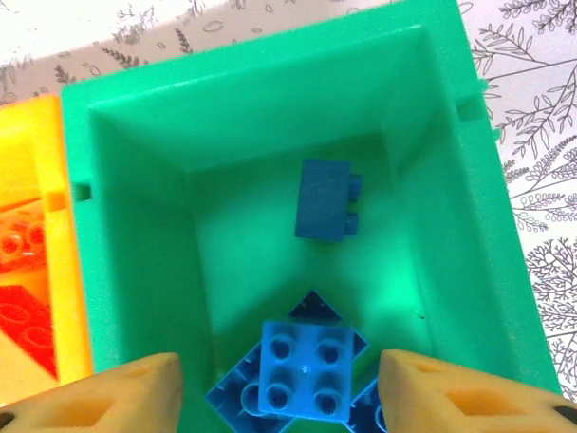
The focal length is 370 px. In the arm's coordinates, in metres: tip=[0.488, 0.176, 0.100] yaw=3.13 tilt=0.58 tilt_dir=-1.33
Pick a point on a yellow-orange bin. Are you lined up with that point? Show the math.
Yellow-orange bin: pixel (25, 275)
Spot straight below the gripper: (296, 343)
Offset right in the image ≈ -0.139 m
Offset up in the image ≈ 0.024 m
Image right, in the arm's axes = (cos(yaw), sin(yaw)) = (cos(3.13), sin(3.13)) = (-1.000, 0.012)
Image up, in the arm's axes = (-sin(yaw), cos(yaw)) = (-0.012, -1.000)
Move = offset right * image right + offset up * image up = -0.139 * (-1.000, 0.012) + 0.024 * (-0.012, -1.000) = (0.139, -0.026) m
New position = tip + move = (0.488, 0.176) + (0.139, -0.026) = (0.627, 0.150) m
Length of the move = sqrt(0.139^2 + (-0.026)^2) = 0.141 m
Lined up (within 0.02 m)? 0.141 >= 0.02, so no
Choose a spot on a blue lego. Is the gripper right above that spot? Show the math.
Blue lego: pixel (328, 184)
Spot straight below the gripper: (296, 343)
Offset right in the image ≈ 0.012 m
Offset up in the image ≈ 0.057 m
Image right, in the arm's axes = (cos(yaw), sin(yaw)) = (cos(3.13), sin(3.13)) = (-1.000, 0.012)
Image up, in the arm's axes = (-sin(yaw), cos(yaw)) = (-0.012, -1.000)
Move = offset right * image right + offset up * image up = 0.012 * (-1.000, 0.012) + 0.057 * (-0.012, -1.000) = (-0.013, -0.057) m
New position = tip + move = (0.488, 0.176) + (-0.013, -0.057) = (0.475, 0.119) m
Length of the move = sqrt((-0.013)^2 + (-0.057)^2) = 0.058 m
Lined up (within 0.02 m)? 0.058 >= 0.02, so no
